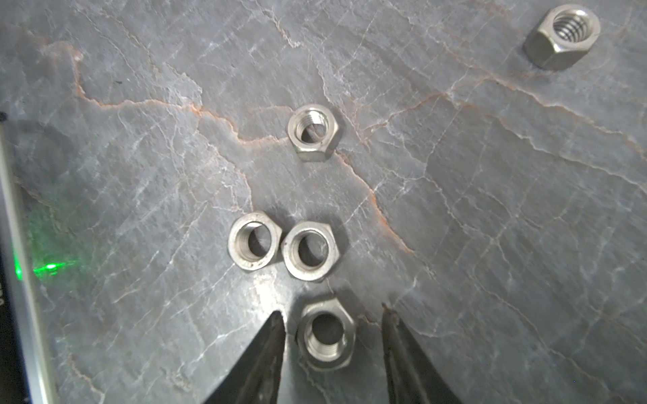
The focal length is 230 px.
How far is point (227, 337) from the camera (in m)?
0.106
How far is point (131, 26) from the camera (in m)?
0.149
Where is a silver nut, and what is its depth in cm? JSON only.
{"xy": [327, 355], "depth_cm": 9.3}
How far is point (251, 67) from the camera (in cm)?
13.3
